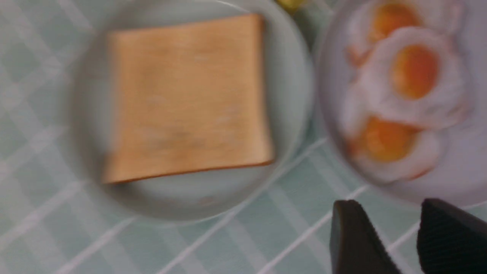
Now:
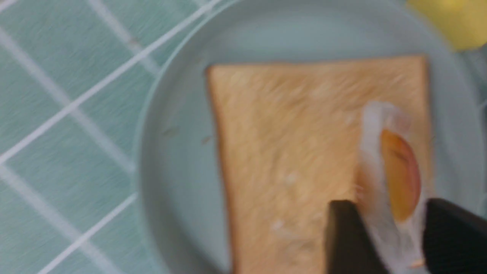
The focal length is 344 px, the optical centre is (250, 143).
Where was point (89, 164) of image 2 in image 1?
[72, 109]
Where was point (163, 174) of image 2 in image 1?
[106, 112]
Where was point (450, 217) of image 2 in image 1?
on the gripper
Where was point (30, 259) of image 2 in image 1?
[41, 160]
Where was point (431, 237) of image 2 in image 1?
on the gripper
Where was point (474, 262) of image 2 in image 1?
on the gripper
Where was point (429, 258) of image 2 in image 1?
on the gripper
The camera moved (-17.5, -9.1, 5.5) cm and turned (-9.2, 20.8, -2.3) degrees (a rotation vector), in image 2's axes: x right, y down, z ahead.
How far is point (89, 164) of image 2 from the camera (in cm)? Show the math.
Match in image 1: (72, 109)
Lens distortion: small
Corrected for the turn = (72, 109) rotated by (9.2, -20.8, 2.3) degrees = (-143, 16)
Shift in x = -143 − 89 = -232 px
Pixels from centre = -143 − 250 = -393 px
Depth = (focal length × move right − pixels from centre × move ahead) / shift = (344 × (-17.5) − (-393) × 5.5) / (-232) = (-6020 − (-2161.5)) / (-232) = -3858.5 / (-232) = 16.6 cm
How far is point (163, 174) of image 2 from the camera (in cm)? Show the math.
Match in image 1: (106, 112)
Lens distortion: small
Corrected for the turn = (106, 112) rotated by (9.2, -20.8, 2.3) degrees = (-83, 27)
Shift in x = -83 − 163 = -246 px
Pixels from centre = -83 − 250 = -333 px
Depth = (focal length × move right − pixels from centre × move ahead) / shift = (344 × (-17.5) − (-333) × 5.5) / (-246) = (-6020 − (-1831.5)) / (-246) = -4188.5 / (-246) = 17.0 cm
